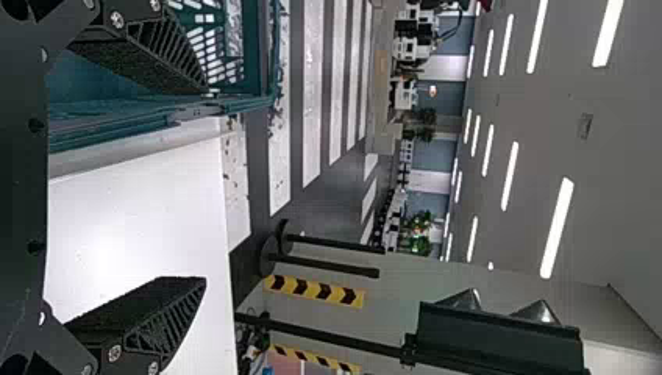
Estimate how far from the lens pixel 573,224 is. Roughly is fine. 343 cm.
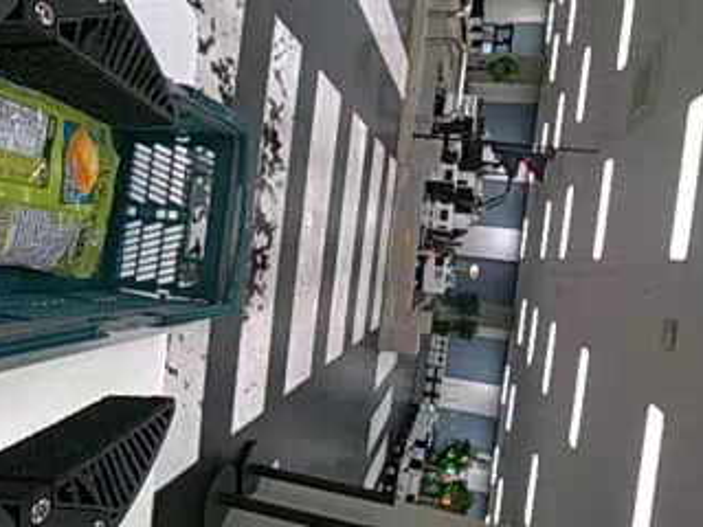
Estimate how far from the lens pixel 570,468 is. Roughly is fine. 591 cm.
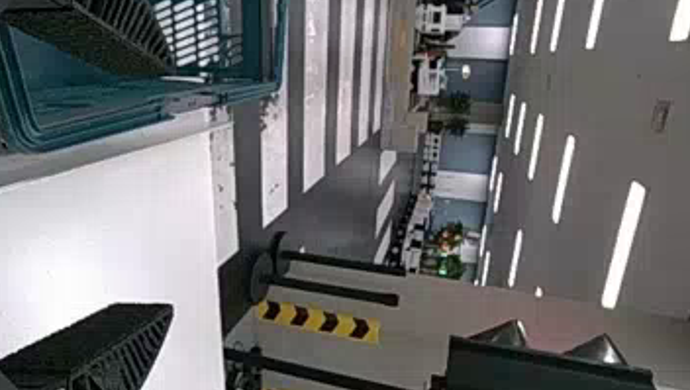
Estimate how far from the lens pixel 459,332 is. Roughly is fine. 255 cm.
